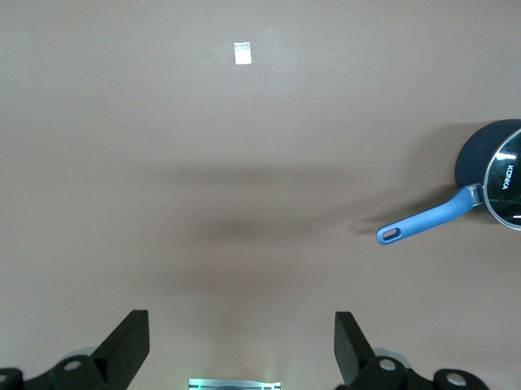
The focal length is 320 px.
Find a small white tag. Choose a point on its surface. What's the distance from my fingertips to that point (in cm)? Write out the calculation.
Where the fingertips would meet: at (243, 317), depth ≈ 16.4 cm
Small white tag: at (242, 52), depth ≈ 47.9 cm
Ahead = object depth - fingertip depth = 47.9 - 16.4 = 31.5 cm
Right of the fingertips ≈ -2.0 cm
Down from the fingertips ≈ -28.5 cm
Total distance = √(ahead² + right² + down²) = √(31.5² + (-2.0)² + (-28.5)²) = 42.5 cm
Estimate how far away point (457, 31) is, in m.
0.470
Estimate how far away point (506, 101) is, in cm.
50.1
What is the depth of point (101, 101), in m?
0.498
